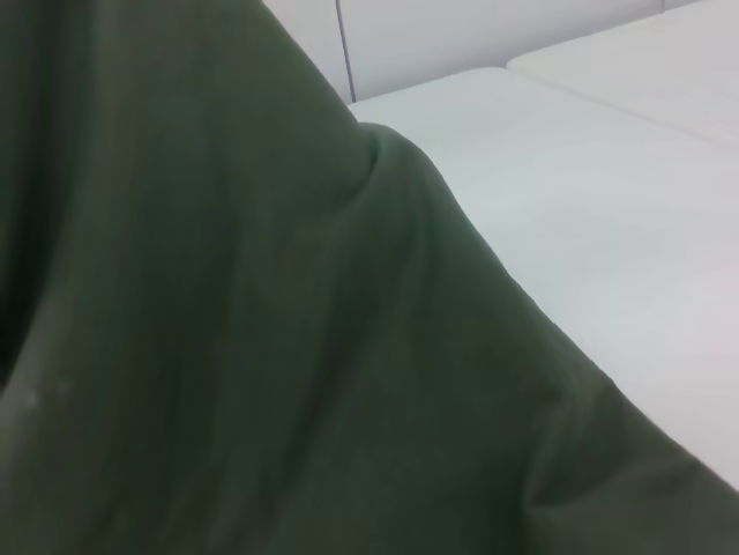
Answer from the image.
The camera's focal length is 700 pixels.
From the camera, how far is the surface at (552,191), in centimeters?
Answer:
50.0 centimeters
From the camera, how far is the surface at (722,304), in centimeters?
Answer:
34.5 centimeters
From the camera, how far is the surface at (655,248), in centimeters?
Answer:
40.1 centimeters
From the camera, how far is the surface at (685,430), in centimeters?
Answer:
28.1 centimeters
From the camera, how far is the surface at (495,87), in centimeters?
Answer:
73.2 centimeters
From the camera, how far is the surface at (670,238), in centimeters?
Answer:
40.8 centimeters
